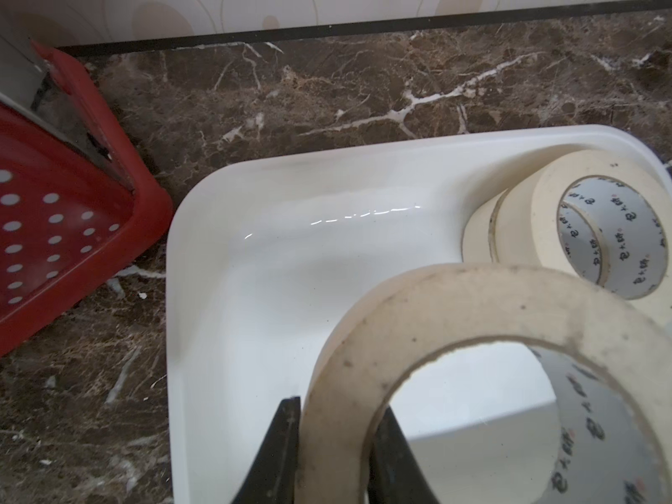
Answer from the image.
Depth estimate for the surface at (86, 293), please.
around 20.6 cm
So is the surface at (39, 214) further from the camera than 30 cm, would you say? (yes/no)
no
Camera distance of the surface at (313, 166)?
around 18.7 cm
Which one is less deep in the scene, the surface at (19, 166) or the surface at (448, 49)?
the surface at (19, 166)
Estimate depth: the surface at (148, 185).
around 20.8 cm
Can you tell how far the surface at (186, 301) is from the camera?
around 16.3 cm
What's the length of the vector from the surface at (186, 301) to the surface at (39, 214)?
around 8.2 cm
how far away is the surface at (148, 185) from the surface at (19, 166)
around 8.7 cm
